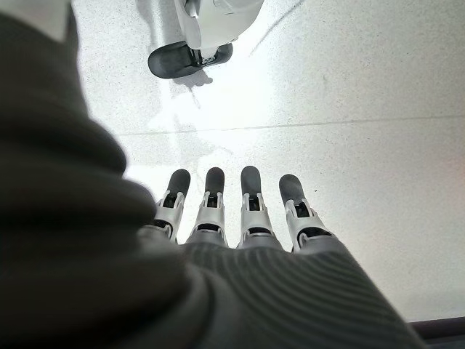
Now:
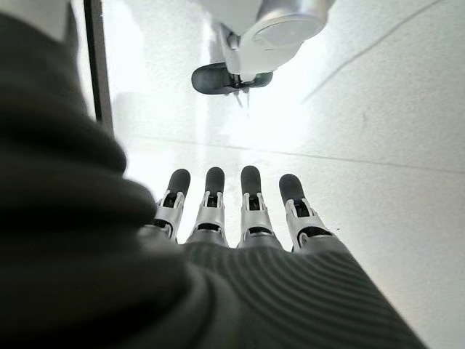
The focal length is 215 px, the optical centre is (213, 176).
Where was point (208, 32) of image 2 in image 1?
[157, 10]
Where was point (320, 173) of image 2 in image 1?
[292, 141]
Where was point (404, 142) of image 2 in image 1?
[362, 98]
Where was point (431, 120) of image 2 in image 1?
[384, 73]
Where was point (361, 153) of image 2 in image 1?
[326, 115]
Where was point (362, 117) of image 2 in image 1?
[322, 80]
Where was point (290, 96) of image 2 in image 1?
[252, 68]
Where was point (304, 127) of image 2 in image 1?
[270, 98]
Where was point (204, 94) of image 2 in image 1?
[165, 78]
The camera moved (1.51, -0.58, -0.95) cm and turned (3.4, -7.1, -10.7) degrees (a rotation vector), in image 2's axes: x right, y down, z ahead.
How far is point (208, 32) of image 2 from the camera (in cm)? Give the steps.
In image 1: (157, 10)
Lens distortion: small
With the camera's turn undone = (157, 10) rotated by (-3.4, 7.1, 10.7) degrees = (215, 27)
Disparity in x = 215 − 208 = 7 px, too small to triangulate
Depth ≈ 48.6 cm
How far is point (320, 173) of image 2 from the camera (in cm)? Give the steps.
In image 1: (292, 141)
Lens distortion: small
With the camera's turn undone = (292, 141) rotated by (-3.4, 7.1, 10.7) degrees = (327, 171)
Disparity in x = 327 − 320 = 7 px, too small to triangulate
Depth ≈ 55.4 cm
